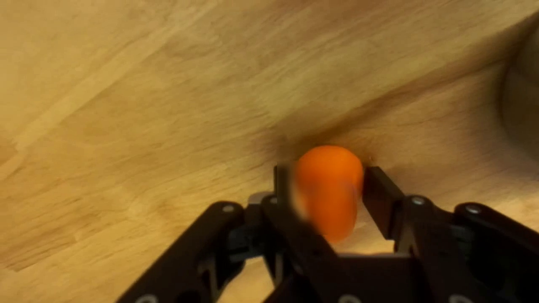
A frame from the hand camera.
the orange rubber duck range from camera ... 6 inches.
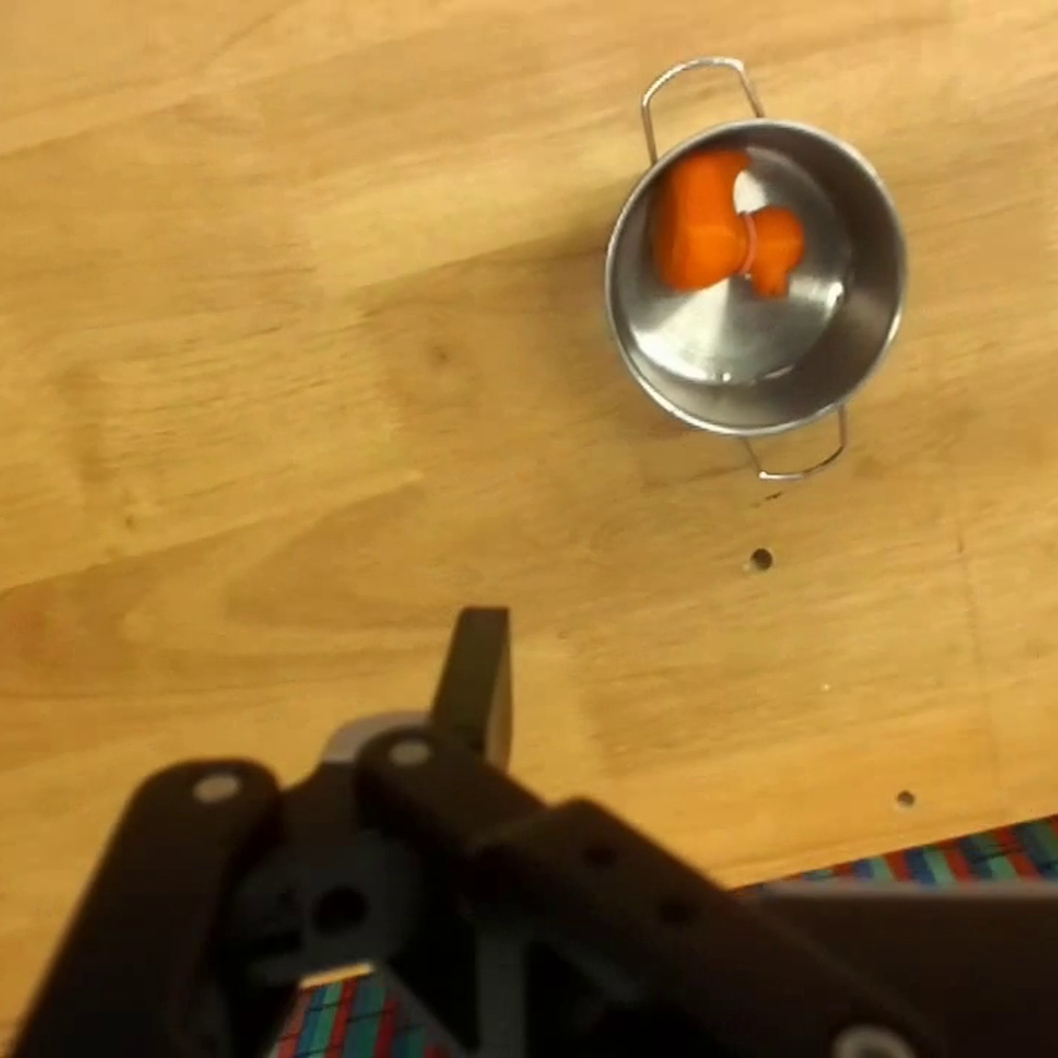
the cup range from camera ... 15 inches.
